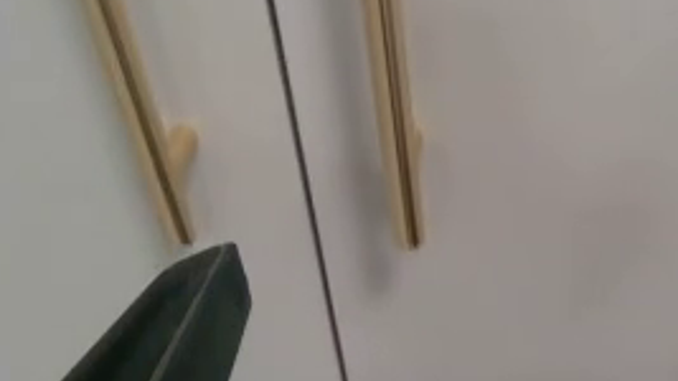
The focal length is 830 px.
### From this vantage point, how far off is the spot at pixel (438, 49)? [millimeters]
The depth is 267 millimetres.

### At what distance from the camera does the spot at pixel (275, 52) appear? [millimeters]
The camera is 279 millimetres from the spot at pixel (275, 52).

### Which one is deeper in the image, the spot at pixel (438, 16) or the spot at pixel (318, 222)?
The spot at pixel (318, 222) is farther.

